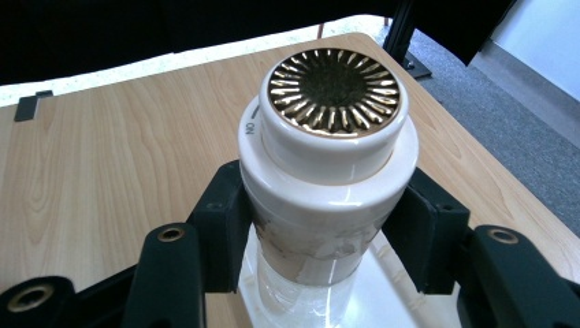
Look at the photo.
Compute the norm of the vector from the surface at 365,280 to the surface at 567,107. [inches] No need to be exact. Estimated: 63 in.
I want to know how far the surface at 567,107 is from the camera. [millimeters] Approximately 1313 mm.
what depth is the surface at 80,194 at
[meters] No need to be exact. It's 0.31 m away.
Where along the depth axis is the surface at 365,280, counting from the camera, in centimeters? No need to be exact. The depth is 27 cm.
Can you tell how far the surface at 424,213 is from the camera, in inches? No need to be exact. 3 in, roughly.
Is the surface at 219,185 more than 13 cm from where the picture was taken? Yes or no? no
